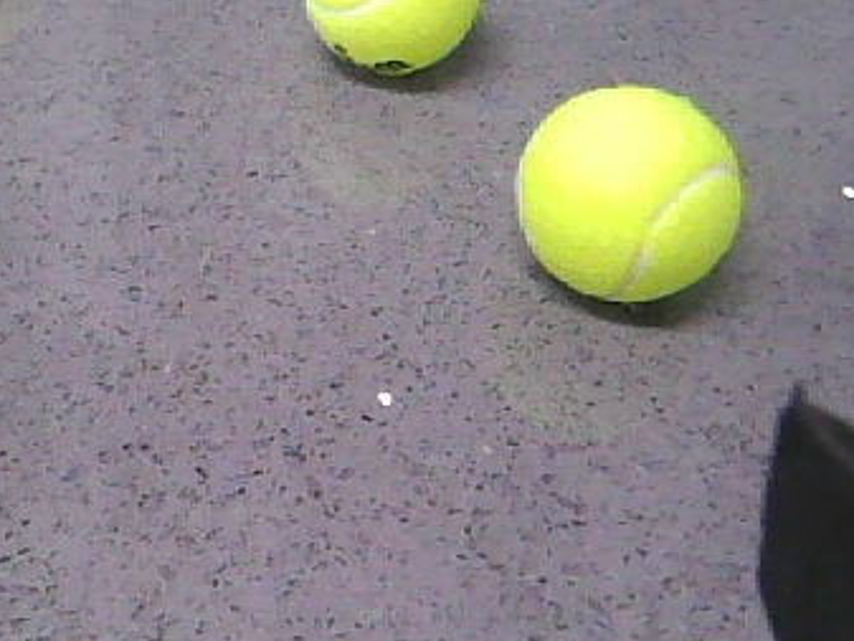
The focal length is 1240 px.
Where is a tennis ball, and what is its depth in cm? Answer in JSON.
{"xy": [627, 176], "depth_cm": 35.9}
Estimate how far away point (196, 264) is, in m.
0.393
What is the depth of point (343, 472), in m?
0.332
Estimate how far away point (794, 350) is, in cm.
38.4
